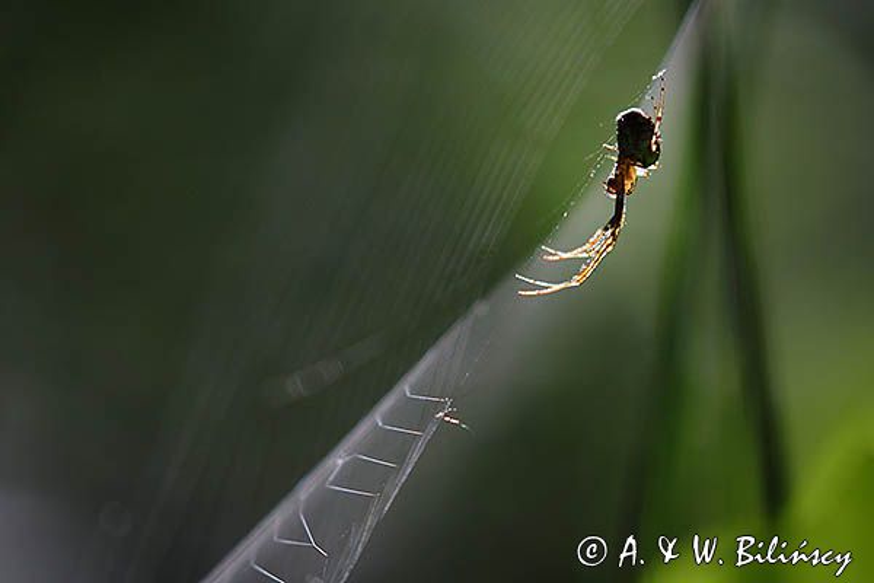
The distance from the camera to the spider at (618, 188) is 4.5 inches.
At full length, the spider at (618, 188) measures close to 0.7 inches.
